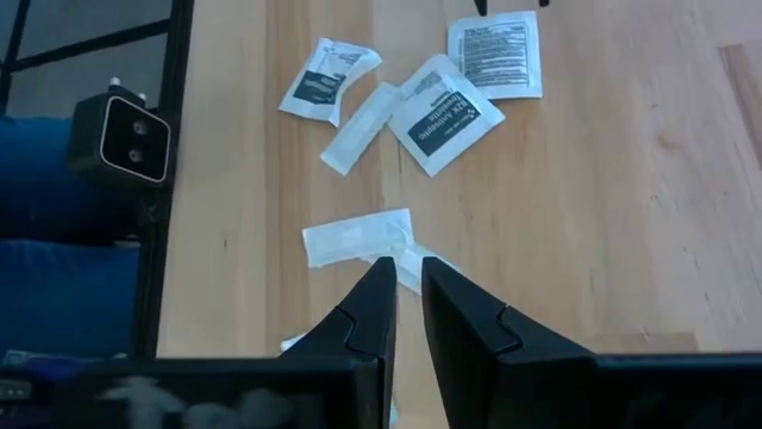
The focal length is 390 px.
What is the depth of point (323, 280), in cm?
21.1
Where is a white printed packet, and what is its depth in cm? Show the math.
Location: (339, 61)
Endpoints: (308, 117), (353, 46)
Size in pixels = sqrt((353 - 308)^2 + (117 - 46)^2) = 84 px
True size: about 5.5 cm
Depth = focal length * true size / size in pixels = 390 * 5.5 / 84 = 25.5 cm
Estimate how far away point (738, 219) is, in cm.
17.1
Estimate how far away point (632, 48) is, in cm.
20.3
